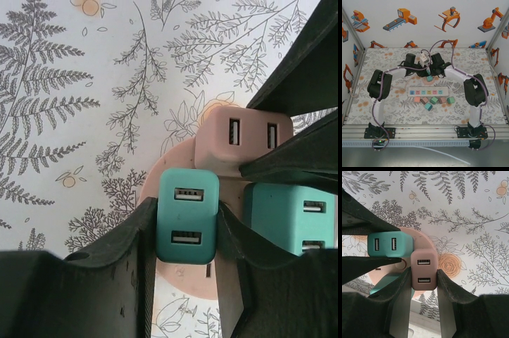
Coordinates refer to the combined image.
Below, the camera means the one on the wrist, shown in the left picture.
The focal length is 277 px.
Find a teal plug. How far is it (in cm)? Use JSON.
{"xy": [187, 228], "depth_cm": 11.5}
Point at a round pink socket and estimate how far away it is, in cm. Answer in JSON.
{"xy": [174, 159], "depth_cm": 16.4}
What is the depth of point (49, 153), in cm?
17.8
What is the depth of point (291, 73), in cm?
9.9
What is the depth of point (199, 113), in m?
0.205
